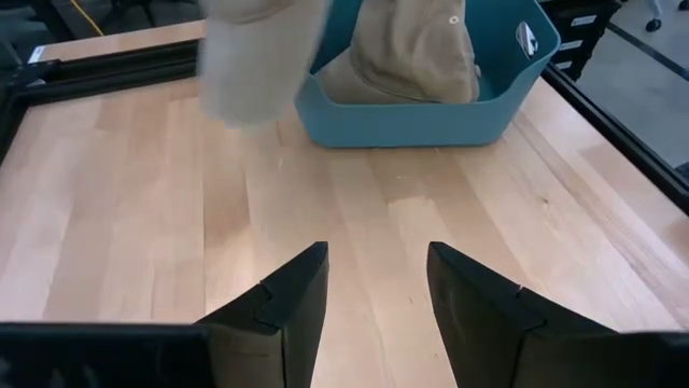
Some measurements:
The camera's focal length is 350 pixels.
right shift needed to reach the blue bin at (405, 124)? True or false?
true
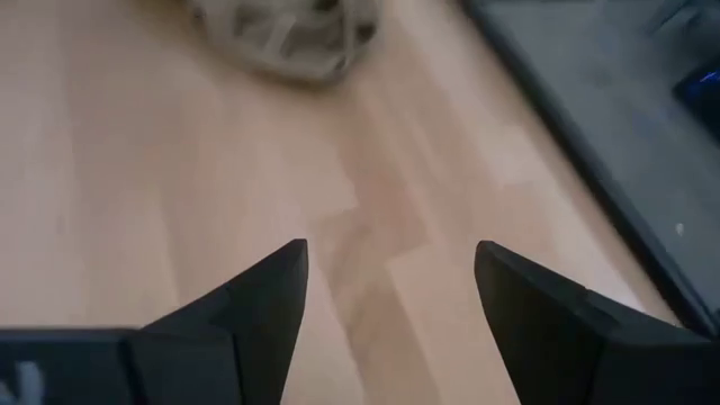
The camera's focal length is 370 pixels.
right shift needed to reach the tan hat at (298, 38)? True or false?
false
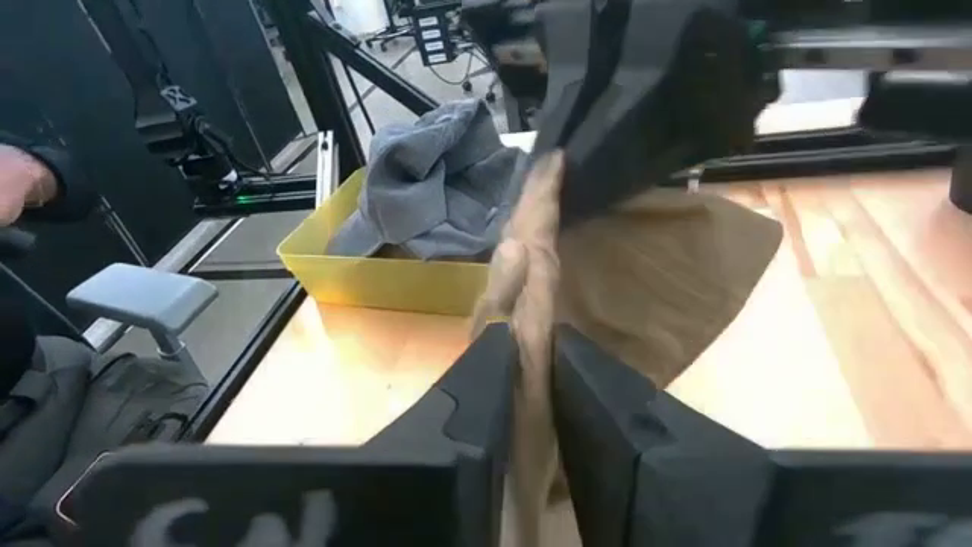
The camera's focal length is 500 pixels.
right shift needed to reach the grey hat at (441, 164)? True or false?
false
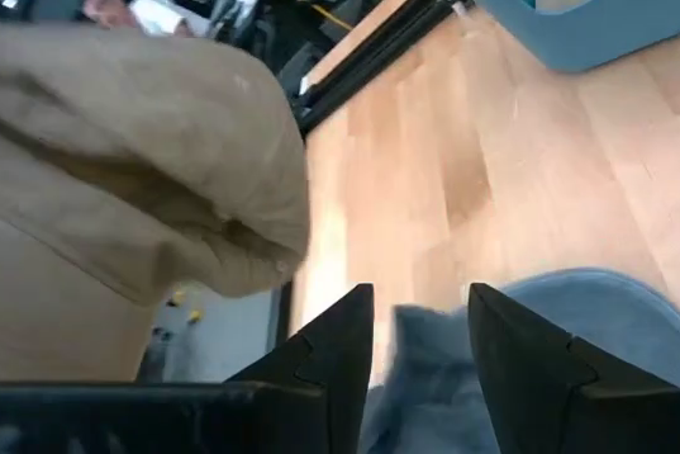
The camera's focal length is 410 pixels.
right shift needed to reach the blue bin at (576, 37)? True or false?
true
